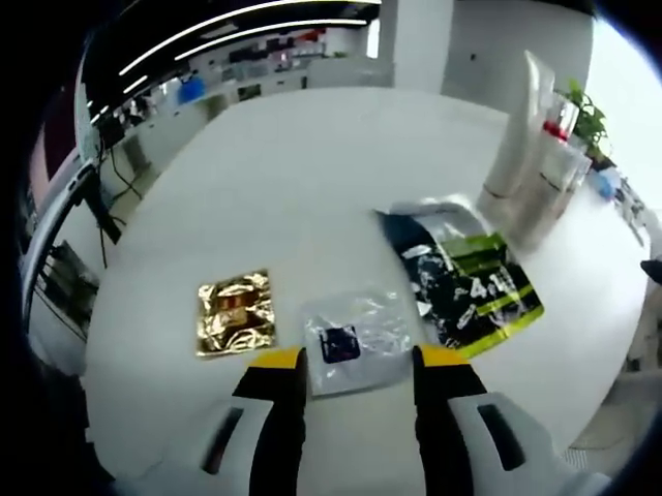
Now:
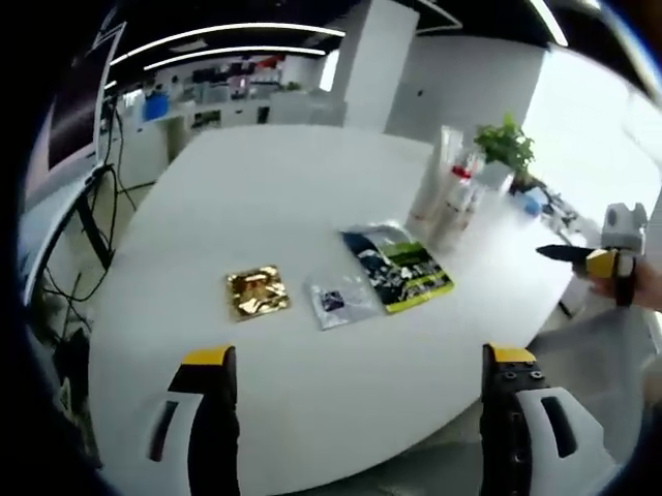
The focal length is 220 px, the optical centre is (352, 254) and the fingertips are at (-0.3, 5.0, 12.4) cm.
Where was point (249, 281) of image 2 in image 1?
[226, 296]
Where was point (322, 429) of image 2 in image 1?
out of view
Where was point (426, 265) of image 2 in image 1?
[508, 274]
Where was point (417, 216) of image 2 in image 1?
[494, 192]
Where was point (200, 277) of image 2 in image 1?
[176, 286]
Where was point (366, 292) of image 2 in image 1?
[406, 328]
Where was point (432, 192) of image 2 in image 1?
[517, 157]
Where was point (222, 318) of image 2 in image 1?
[187, 350]
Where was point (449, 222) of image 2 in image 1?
[544, 206]
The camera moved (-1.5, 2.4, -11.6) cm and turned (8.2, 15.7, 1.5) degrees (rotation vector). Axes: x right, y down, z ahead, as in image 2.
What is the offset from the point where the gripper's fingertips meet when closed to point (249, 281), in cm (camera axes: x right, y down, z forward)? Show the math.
In image 1: (226, 296)
Lens distortion: large, but it has little effect on this depth
With the camera's turn undone = (226, 296) rotated by (-8.2, -15.7, -1.5) degrees = (121, 350)
Shift in x = 121 - 249 = -128 px
Pixels from centre = 121 - 352 = -231 px
Depth = (focal length · move right - pixels from centre · move ahead) / shift = (220 · (-1.5) - (-231) · (-11.6)) / (-128) = (-330 - 2679.6) / (-128) = -3009.6 / (-128) = 23.5 cm
Right of the camera ≈ -12.0 cm
Down from the camera ≈ 3.2 cm
Offset = (right, down, depth) - fingertips = (-12.0, 3.2, 23.5) - (-0.3, 5.0, 12.4) = (-11.7, -1.8, 11.1) cm
Is that point where the fingertips would close? no
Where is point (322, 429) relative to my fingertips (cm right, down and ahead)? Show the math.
In image 1: out of view, so can't triangulate
Estimated depth ≈ 13.3 cm
Right of the camera ≈ -2.4 cm
Down from the camera ≈ 14.0 cm
Offset = (right, down, depth) - fingertips = (-2.4, 14.0, 13.3) - (-0.3, 5.0, 12.4) = (-2.1, 9.0, 0.9) cm
Is that point where the fingertips would close? no
